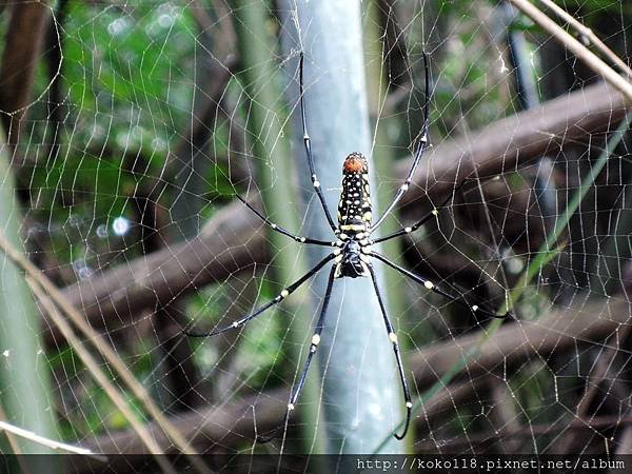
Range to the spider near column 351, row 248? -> Roughly 40.0 cm.
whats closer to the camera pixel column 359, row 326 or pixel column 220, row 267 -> That would be pixel column 359, row 326.
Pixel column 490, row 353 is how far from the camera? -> About 45.2 cm.
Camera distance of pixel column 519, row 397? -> The camera is 54.8 cm from pixel column 519, row 397.
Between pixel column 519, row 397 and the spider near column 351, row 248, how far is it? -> 18.6 cm
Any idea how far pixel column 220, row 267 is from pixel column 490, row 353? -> Roughly 11.3 cm in a straight line.
